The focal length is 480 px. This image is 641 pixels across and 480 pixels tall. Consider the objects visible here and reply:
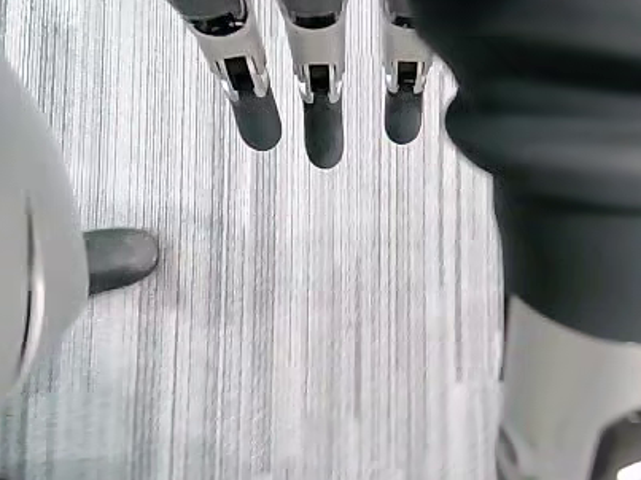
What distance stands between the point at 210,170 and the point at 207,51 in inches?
18.84

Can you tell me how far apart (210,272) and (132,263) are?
90 millimetres

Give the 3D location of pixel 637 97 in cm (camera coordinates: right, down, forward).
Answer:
(3.6, -1.6, 5.2)

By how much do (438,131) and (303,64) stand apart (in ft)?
1.995

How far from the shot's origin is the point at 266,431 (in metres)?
0.604

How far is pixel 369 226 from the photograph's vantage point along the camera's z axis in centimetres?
65.7

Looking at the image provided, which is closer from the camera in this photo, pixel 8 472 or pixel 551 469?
pixel 551 469

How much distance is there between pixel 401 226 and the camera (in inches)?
26.57

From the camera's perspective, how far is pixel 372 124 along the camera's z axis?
0.665 metres

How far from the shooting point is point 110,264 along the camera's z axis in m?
0.516

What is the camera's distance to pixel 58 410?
1.736 feet

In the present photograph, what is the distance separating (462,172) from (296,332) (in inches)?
13.73

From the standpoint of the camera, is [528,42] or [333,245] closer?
[528,42]

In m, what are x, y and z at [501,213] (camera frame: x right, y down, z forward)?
(0.026, -0.004, 0.068)

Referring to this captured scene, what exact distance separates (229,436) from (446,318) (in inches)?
13.26

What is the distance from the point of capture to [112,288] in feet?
1.769

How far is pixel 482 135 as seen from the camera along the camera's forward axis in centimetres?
6.1

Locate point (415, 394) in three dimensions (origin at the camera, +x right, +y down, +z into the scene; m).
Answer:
(0.136, 0.218, 0.675)

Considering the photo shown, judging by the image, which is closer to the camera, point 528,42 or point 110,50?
point 528,42

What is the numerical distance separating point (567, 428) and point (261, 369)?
57.2 centimetres

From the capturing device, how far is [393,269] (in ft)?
2.194
